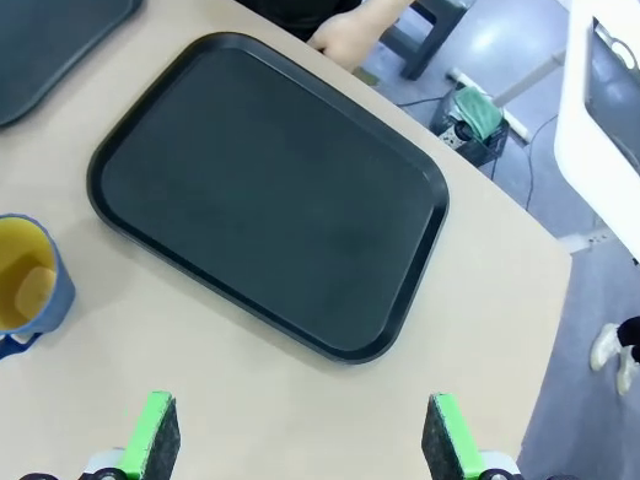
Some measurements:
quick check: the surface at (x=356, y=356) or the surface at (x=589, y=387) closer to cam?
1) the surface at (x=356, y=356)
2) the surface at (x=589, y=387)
1
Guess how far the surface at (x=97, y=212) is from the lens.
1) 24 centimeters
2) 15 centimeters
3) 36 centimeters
3
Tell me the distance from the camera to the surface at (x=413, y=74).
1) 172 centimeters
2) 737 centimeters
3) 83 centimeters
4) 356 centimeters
1
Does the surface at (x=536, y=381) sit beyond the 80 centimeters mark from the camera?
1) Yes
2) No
2
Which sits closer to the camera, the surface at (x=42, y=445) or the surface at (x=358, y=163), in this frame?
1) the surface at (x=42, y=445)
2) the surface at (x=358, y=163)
1
